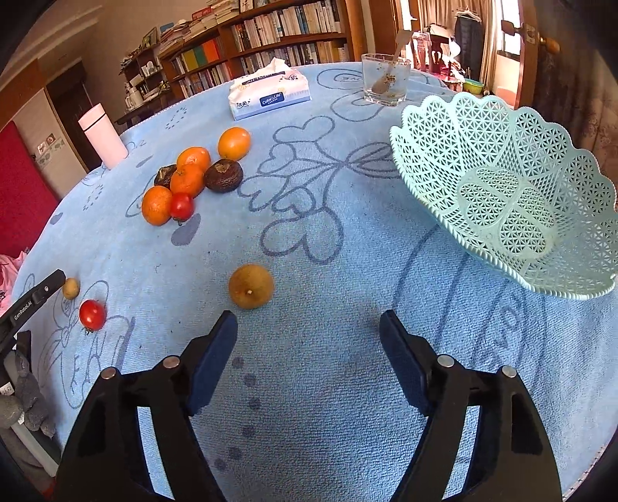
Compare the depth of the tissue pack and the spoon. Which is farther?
The tissue pack
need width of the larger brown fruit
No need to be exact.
3 centimeters
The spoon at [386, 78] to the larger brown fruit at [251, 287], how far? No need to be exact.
32 centimeters
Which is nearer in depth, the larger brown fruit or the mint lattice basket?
The larger brown fruit
